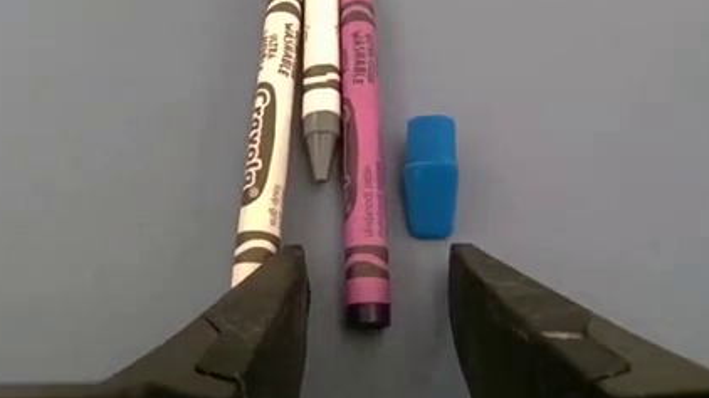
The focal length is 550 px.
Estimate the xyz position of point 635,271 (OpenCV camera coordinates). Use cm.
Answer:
(5.7, 1.5, 11.3)

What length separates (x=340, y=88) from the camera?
118 millimetres

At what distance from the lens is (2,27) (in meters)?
0.12

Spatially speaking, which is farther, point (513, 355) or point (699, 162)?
point (699, 162)

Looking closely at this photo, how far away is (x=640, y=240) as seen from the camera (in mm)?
116

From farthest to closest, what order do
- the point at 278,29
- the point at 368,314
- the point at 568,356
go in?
the point at 278,29
the point at 368,314
the point at 568,356

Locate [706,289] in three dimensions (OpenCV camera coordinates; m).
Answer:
(0.070, 0.018, 0.113)

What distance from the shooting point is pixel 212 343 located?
0.07 m

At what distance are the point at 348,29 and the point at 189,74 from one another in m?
0.04

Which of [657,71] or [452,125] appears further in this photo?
[657,71]

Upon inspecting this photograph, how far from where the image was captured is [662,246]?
116mm

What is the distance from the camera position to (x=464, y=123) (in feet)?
0.41

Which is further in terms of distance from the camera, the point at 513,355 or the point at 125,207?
the point at 125,207

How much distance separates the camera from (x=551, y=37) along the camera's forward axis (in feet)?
0.44

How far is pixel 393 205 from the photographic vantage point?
11.5 centimetres

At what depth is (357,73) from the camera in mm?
118

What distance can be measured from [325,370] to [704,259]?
0.265 feet

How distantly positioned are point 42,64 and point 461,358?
11.1 centimetres

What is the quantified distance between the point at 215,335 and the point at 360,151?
0.173 ft

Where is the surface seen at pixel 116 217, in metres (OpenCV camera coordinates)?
(-0.049, 0.004, 0.109)

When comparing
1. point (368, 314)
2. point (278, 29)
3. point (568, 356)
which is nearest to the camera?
point (568, 356)
